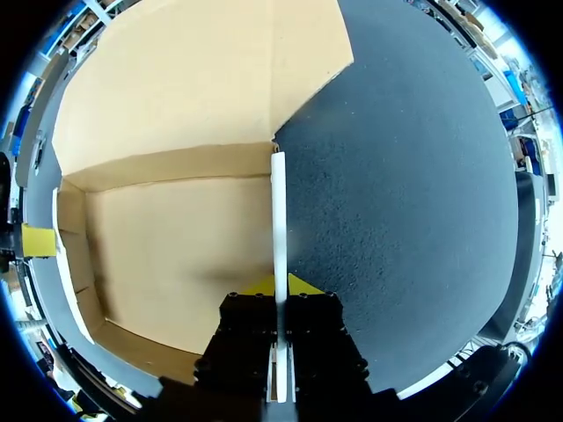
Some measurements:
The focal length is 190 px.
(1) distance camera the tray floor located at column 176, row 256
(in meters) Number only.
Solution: 0.103
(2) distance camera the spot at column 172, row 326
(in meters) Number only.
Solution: 0.105
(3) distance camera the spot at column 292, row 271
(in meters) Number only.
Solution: 0.108
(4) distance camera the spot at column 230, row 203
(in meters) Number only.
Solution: 0.105
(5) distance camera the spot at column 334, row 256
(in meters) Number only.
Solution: 0.109
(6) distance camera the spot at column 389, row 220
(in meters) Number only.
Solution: 0.111
